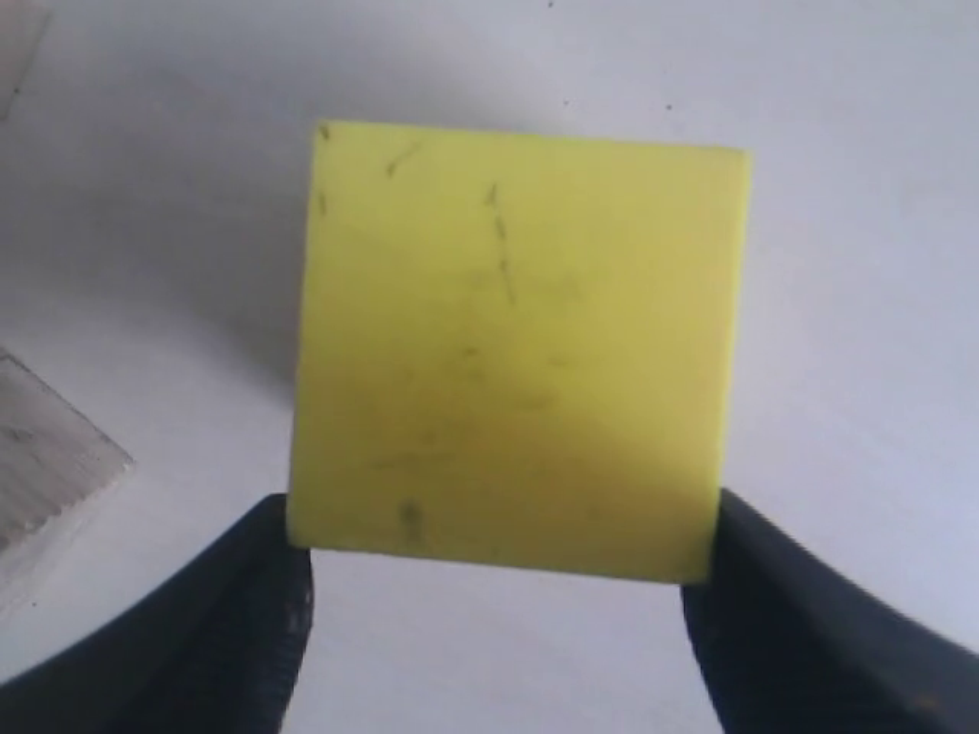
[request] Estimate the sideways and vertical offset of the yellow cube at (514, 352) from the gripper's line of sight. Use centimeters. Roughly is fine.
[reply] 0 cm to the right; 4 cm up
